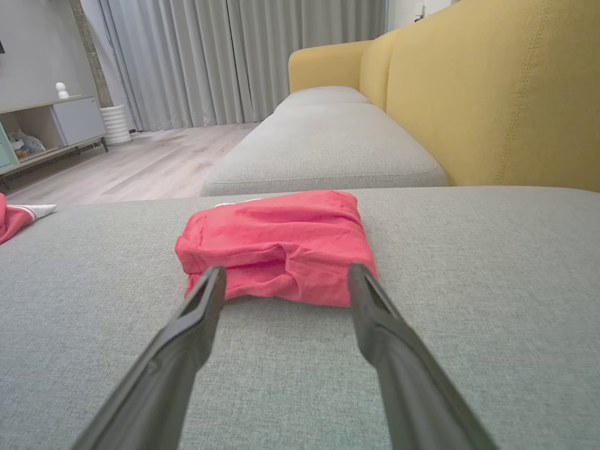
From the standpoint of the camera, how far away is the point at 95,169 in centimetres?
228.3

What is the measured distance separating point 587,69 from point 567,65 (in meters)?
0.032

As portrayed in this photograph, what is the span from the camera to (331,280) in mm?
210

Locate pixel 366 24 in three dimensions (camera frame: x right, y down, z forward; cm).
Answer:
(67.3, -204.0, 331.0)

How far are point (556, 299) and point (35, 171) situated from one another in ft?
10.716

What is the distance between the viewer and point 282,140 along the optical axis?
85.6 cm

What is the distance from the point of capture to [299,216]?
0.276 meters

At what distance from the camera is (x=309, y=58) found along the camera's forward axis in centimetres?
279.7

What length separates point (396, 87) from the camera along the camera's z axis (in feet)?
4.396

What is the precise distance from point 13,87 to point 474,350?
3.317 m

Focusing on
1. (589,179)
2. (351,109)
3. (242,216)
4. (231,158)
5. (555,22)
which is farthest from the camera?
(351,109)

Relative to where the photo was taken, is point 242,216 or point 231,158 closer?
point 242,216

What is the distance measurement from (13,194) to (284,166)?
2222 mm

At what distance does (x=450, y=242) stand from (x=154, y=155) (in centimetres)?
266.0

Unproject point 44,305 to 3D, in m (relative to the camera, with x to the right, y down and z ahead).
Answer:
(-0.229, 0.072, 0.253)

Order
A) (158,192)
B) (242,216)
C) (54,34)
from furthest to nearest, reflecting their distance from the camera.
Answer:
(54,34) → (158,192) → (242,216)

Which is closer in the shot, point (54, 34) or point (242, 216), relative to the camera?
point (242, 216)

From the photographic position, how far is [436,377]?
0.209 feet

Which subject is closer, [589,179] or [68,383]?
[68,383]

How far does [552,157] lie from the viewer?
547 millimetres

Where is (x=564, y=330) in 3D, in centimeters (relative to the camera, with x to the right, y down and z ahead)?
(17.7, 7.0, 20.5)

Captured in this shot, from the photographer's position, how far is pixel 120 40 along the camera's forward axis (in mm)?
3427

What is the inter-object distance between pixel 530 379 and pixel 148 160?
8.773 ft
